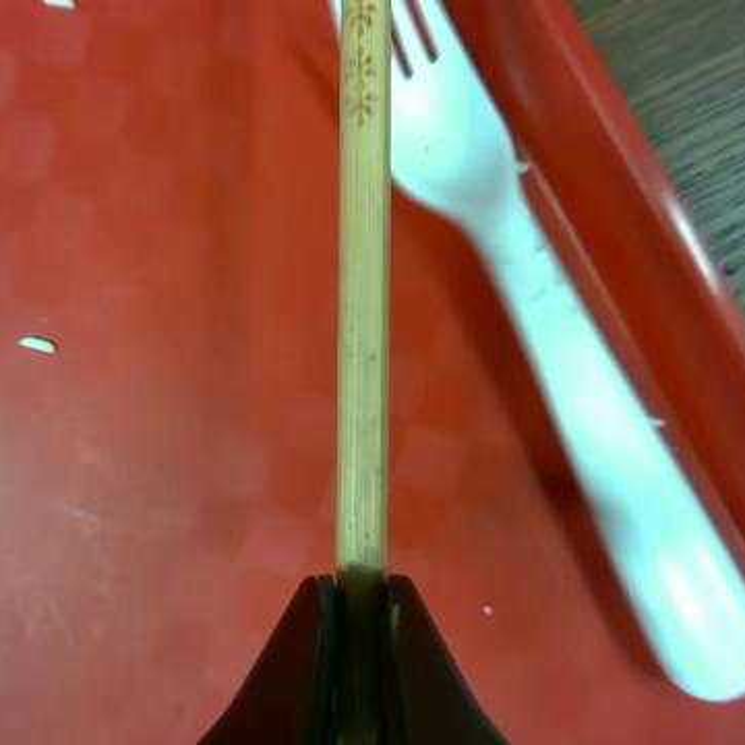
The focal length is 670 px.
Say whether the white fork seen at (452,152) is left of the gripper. No
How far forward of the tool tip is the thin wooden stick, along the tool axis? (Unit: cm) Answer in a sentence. Moving straight along its axis, the tool tip reaches the level of the thin wooden stick after 3 cm.
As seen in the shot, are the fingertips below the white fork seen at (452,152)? Yes.
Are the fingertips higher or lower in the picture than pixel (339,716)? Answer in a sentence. The fingertips are higher in the picture.
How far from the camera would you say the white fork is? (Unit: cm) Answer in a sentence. In this image, the depth of the white fork is roughly 13 cm.
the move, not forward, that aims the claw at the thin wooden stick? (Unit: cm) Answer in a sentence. The horizontal and vertical correction to target the thin wooden stick is 0 cm to the right and 7 cm up.
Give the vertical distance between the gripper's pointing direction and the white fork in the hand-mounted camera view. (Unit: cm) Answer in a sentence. In the wrist camera image, the vertical offset of the white fork from the gripper's pointing line is 5 cm up.
